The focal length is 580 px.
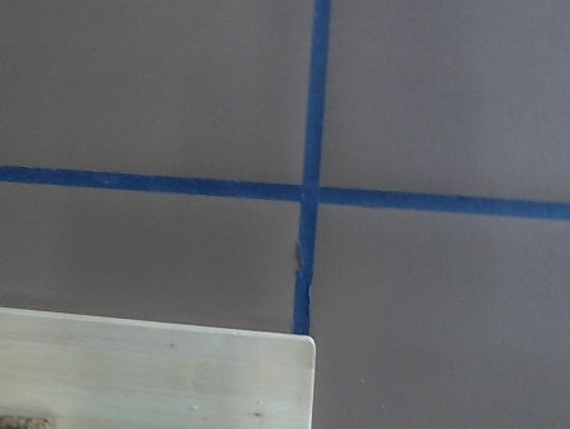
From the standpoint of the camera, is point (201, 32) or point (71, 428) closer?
point (71, 428)

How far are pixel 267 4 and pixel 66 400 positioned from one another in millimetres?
262

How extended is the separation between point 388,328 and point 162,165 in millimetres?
165

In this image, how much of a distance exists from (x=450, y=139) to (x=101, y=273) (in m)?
0.222

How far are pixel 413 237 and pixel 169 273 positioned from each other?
0.145 metres

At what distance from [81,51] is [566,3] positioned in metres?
0.293

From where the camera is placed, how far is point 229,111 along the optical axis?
0.352 metres

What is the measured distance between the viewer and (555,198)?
1.134 ft

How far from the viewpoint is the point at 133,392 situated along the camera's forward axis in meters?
0.329

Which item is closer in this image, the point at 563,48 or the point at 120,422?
the point at 120,422

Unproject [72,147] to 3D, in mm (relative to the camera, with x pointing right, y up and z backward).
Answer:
(-130, 41, -352)

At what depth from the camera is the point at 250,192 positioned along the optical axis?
34.9cm

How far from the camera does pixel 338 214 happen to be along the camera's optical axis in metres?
0.347

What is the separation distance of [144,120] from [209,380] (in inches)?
6.23

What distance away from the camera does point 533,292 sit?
0.343 meters

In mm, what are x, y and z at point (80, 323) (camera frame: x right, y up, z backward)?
(-118, -63, -332)

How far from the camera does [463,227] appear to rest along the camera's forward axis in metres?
0.346

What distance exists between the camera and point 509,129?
0.348 metres

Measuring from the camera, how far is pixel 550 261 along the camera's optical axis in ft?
1.129

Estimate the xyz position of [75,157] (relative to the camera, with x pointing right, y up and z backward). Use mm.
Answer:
(-129, 35, -352)
